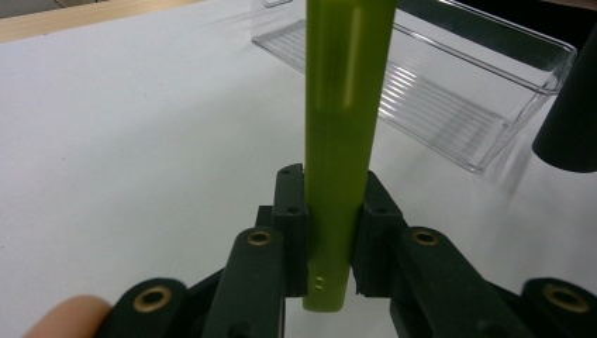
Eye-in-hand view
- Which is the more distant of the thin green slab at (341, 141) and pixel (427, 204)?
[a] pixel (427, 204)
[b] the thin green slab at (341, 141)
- a
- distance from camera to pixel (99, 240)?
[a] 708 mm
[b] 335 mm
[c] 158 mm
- c
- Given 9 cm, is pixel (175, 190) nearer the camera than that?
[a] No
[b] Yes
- a
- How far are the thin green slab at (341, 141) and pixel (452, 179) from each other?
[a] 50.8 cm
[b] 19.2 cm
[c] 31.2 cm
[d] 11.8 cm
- b
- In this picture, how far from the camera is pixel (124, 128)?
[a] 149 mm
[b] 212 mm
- b
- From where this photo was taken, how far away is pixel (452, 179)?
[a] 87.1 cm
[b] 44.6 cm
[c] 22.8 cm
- c
